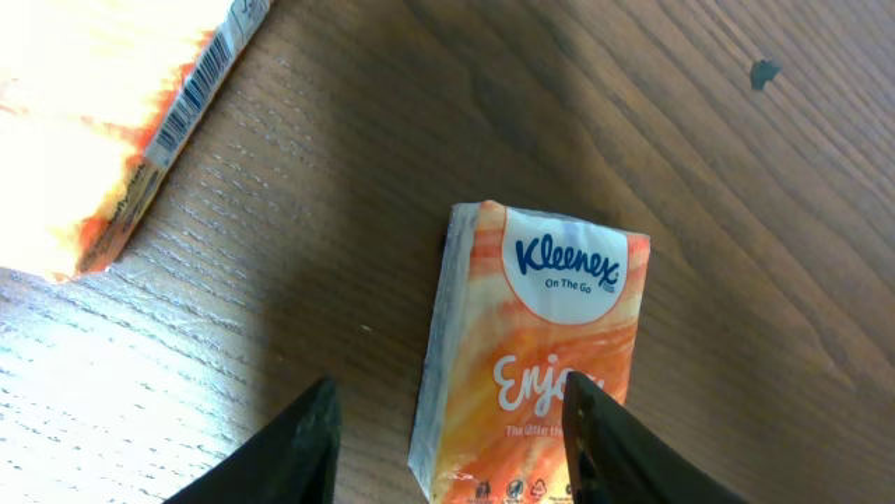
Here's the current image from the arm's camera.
Q: Robot, is the package located at (541, 270) under 0.09 meters from your finger tips?
A: No
B: Yes
A: B
